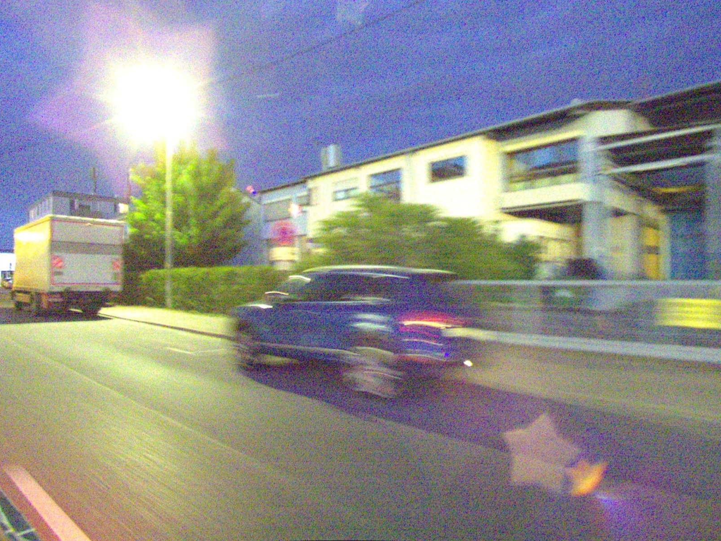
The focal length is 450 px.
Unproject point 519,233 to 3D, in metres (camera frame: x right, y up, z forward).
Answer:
(7.46, 1.68, 21.33)

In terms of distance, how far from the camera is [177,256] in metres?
22.9

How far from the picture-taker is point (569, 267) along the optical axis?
79.2ft

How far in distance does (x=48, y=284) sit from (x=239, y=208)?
11.3m

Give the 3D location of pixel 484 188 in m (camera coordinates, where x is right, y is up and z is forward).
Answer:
(6.11, 3.94, 22.45)

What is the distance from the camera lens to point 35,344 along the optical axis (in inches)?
380

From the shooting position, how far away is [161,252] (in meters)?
22.9

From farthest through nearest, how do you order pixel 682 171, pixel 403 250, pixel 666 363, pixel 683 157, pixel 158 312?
pixel 682 171 → pixel 683 157 → pixel 158 312 → pixel 403 250 → pixel 666 363

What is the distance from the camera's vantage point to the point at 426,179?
24.7 m

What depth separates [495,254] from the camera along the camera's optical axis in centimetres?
1412

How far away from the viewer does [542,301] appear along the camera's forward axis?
29.8ft

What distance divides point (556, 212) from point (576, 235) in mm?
1732

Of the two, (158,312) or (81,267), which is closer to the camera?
(81,267)

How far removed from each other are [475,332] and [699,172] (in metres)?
29.2

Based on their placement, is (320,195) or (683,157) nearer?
(683,157)

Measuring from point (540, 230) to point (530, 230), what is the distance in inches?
33.6

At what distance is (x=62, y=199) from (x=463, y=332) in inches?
2799

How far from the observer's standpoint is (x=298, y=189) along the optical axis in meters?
35.4

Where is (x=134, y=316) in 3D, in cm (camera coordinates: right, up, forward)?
(-894, -176, 1753)

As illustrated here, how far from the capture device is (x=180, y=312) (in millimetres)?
18989

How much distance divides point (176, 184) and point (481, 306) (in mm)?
20728

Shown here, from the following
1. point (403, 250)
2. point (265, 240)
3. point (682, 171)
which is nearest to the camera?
point (403, 250)

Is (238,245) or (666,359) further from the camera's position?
(238,245)
